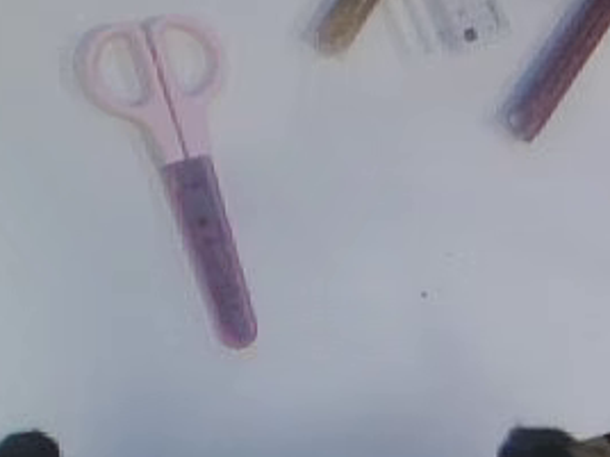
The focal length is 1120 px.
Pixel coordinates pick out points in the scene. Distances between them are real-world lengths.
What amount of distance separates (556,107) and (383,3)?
0.09m

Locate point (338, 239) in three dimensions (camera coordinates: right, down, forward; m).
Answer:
(0.012, 0.004, 0.418)

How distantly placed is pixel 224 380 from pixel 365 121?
0.12m

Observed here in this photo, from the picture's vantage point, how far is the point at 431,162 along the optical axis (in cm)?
44.1

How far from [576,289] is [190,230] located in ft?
0.54

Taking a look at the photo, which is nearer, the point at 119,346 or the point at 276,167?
the point at 119,346

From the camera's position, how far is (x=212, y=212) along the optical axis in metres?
0.40

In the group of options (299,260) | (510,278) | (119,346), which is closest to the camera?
(119,346)

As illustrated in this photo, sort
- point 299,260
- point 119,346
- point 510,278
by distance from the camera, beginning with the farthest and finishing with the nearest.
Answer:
point 510,278, point 299,260, point 119,346

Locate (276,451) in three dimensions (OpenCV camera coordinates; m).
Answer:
(-0.010, 0.078, 0.393)

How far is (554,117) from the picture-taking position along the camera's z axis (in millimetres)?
469

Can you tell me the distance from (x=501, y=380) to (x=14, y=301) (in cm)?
18.8

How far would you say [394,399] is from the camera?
0.41 metres

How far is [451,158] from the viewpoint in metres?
0.45

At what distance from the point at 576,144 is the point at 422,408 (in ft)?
0.44

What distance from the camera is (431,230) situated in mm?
435

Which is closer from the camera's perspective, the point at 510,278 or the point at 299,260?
the point at 299,260

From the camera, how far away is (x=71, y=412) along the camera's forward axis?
1.202 feet

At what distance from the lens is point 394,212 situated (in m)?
0.43

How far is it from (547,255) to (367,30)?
0.12m

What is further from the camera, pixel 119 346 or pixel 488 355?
pixel 488 355

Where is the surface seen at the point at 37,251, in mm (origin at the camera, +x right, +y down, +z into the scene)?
(-90, 8, 372)

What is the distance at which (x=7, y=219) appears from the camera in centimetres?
37.0
